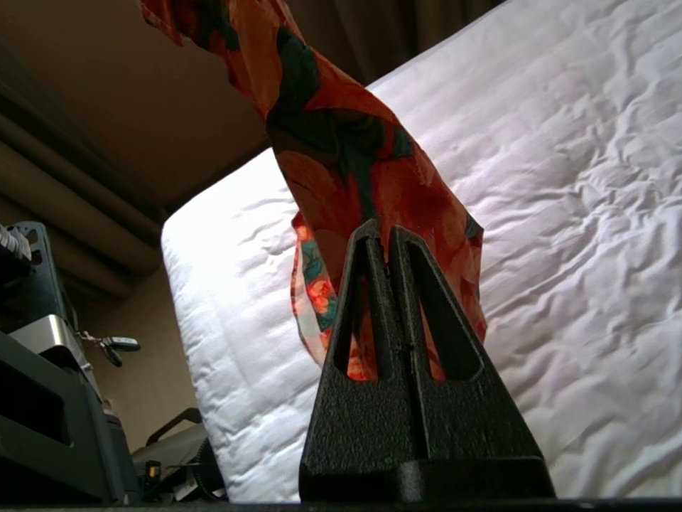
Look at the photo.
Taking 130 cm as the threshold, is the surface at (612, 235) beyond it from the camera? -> no
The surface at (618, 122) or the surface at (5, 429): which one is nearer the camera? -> the surface at (5, 429)
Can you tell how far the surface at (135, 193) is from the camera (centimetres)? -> 163.7 cm
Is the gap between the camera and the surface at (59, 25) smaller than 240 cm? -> yes
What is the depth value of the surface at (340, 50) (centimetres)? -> 172.9 cm
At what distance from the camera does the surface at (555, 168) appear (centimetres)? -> 74.5 cm
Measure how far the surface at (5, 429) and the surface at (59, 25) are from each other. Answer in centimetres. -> 126.8 cm
